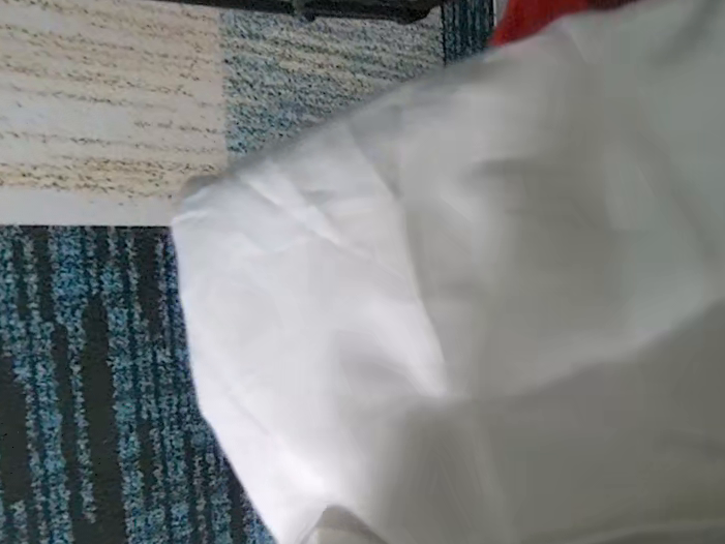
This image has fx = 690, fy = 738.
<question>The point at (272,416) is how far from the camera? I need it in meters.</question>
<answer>0.138 m.</answer>
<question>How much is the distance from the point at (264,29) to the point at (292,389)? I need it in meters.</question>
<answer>0.219 m.</answer>
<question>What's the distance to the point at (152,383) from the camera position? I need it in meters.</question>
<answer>0.294 m.</answer>
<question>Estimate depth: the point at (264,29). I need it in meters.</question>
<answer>0.320 m.</answer>
